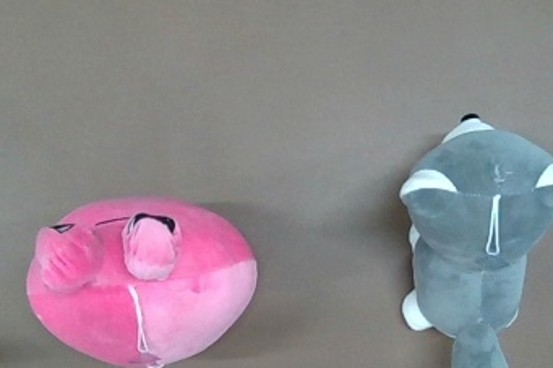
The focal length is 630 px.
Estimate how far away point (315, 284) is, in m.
0.62
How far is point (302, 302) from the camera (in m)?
0.62
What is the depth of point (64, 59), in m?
0.61
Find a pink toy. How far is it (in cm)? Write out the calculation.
Position in the image: (138, 281)
Edge pixels: (28, 282), (255, 282)
Apparent size = 255 - 28 = 227 px
Physical size ≈ 18.2 cm
Distance from the camera = focal length × physical size / apparent size = 630 × 18.2 / 227 = 50.5 cm
